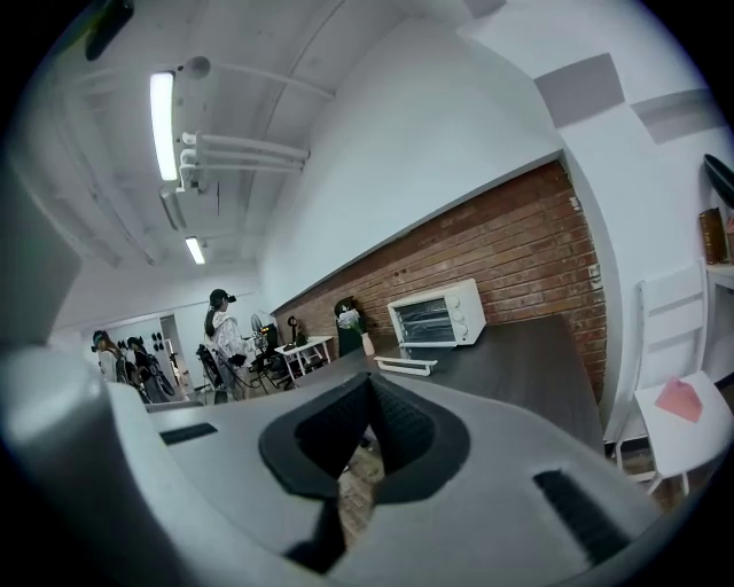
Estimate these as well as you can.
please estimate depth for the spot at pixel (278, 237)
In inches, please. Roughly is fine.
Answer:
About 105in.
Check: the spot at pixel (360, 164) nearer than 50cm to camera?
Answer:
Nope.
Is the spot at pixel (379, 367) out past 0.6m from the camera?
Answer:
Yep.
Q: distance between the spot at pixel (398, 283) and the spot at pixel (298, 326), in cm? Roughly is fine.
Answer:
Close to 244cm.
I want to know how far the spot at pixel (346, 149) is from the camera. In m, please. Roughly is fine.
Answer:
1.18m from the camera.
